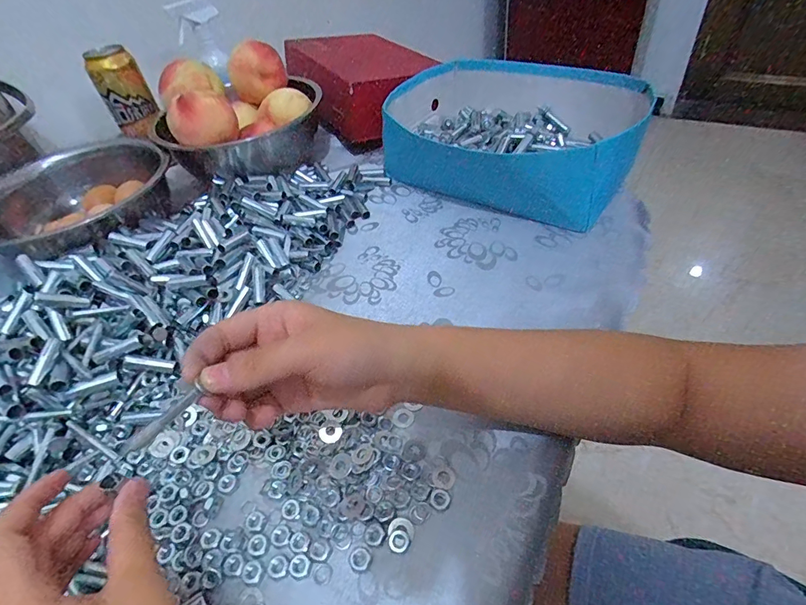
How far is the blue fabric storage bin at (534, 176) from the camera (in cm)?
56.2
